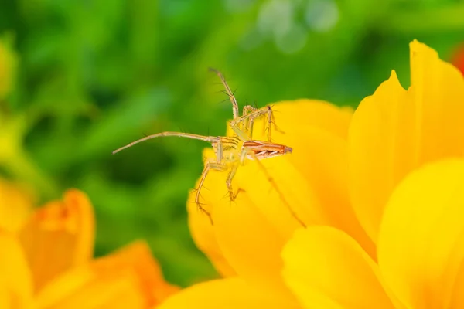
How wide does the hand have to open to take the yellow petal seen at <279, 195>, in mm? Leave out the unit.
19
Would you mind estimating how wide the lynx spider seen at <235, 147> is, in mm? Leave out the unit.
15
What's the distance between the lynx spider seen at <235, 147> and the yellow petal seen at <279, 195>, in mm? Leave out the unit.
7
